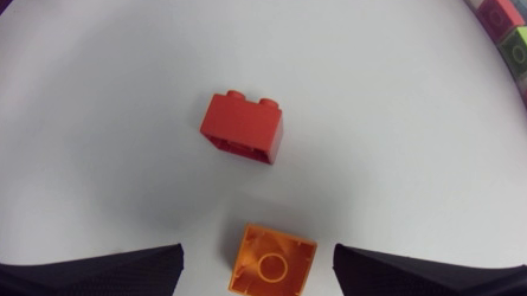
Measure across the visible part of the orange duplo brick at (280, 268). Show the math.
Actual size ≈ 3.2 cm
Opposite edges: (237, 256), (307, 276)
Size in the image = √((307 - 237)² + (276 - 256)²) = 73 px
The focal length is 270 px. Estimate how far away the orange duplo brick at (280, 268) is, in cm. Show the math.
Distance from the camera = focal length · actual size / size in the image = 270 · 3.2 / 73 = 11.8 cm
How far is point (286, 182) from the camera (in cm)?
13.8
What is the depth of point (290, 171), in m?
0.138
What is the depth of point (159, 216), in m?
0.142
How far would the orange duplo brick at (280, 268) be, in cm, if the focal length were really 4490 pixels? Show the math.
Distance from the camera = focal length · actual size / size in the image = 4490 · 3.2 / 73 = 196.8 cm
